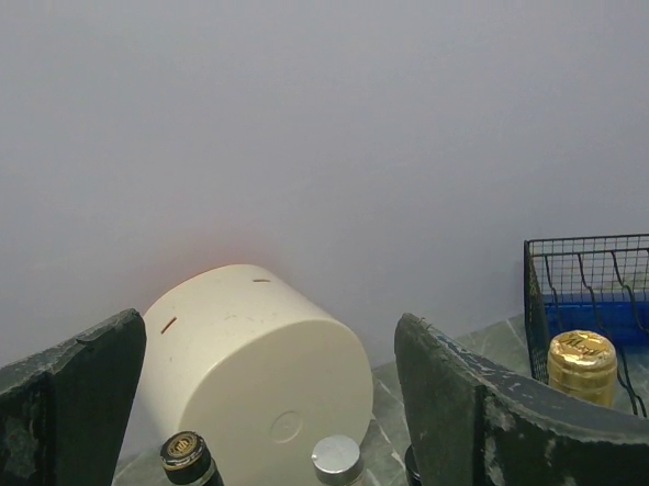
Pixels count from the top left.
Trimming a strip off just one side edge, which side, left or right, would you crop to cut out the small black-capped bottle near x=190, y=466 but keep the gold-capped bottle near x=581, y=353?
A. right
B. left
B. left
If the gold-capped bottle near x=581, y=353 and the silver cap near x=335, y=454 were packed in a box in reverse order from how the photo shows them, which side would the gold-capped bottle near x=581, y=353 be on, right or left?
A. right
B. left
B. left
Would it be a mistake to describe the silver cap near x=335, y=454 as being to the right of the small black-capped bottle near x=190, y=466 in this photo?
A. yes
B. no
B. no
